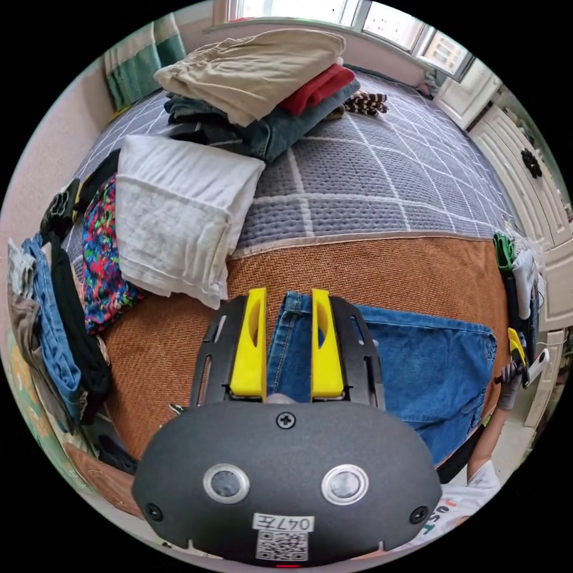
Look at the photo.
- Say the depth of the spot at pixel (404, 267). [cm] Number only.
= 41.6
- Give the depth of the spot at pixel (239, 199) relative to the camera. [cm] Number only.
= 30.4
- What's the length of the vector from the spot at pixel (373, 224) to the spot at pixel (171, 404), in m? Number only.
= 0.715
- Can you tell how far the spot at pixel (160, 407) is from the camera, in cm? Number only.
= 28.6
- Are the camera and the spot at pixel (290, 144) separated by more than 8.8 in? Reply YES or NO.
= YES
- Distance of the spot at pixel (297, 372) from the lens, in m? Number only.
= 0.322
